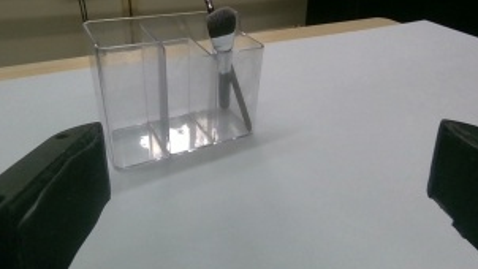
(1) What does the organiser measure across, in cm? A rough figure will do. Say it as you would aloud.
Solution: Thirteen centimetres
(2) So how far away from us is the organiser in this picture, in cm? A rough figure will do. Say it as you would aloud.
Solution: Twenty-six centimetres
